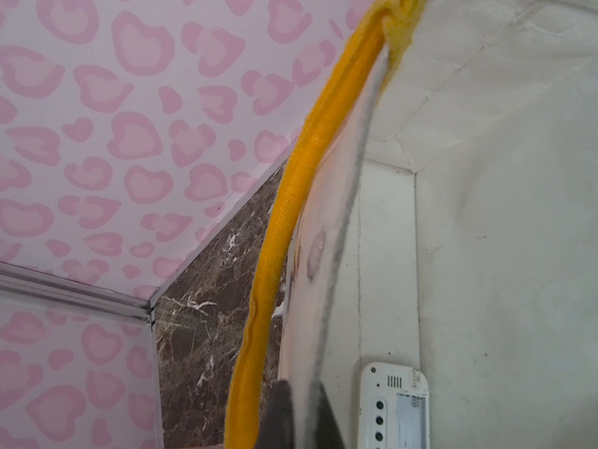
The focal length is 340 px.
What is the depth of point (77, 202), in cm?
51.0
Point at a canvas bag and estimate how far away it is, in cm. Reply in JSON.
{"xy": [557, 245], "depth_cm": 23.9}
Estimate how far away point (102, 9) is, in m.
0.384
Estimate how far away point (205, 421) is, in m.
0.445
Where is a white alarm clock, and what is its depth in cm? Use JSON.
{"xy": [396, 433], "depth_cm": 25.9}
